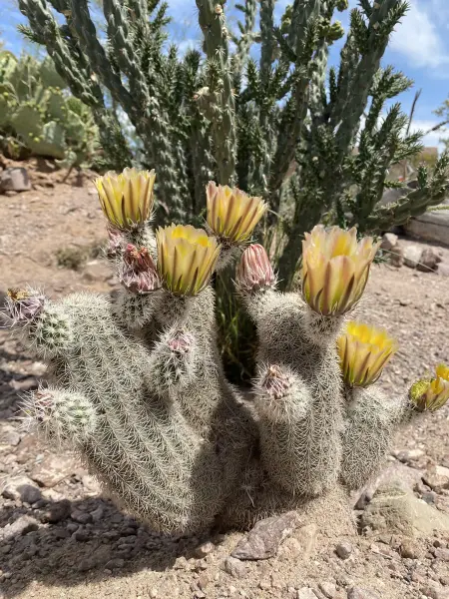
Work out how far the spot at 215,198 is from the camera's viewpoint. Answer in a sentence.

The distance between the lens and the spot at 215,198 is 653 millimeters.

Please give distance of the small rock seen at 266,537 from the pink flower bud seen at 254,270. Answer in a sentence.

The real-world distance between the small rock seen at 266,537 and the pink flower bud seen at 254,270 is approximately 237 millimeters.

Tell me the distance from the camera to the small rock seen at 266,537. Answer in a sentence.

Measured from the camera, the small rock seen at 266,537 is 661 millimeters away.

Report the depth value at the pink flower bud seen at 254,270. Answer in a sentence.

Seen from the camera, the pink flower bud seen at 254,270 lies at a depth of 659 millimeters.

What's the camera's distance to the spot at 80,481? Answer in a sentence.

The z-distance from the camera to the spot at 80,481 is 822 millimeters.

